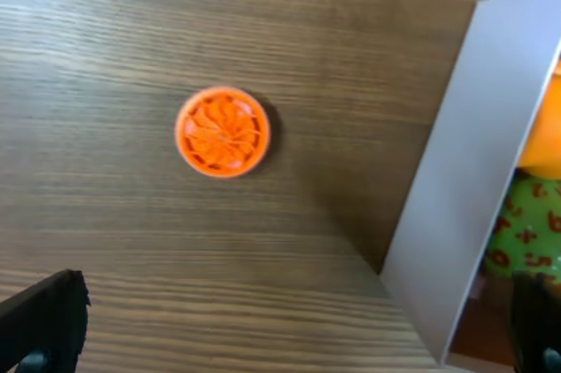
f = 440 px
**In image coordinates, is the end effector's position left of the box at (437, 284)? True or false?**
True.

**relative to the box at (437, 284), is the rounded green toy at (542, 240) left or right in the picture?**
Right.

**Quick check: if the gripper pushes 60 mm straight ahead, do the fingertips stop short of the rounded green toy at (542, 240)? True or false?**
True.

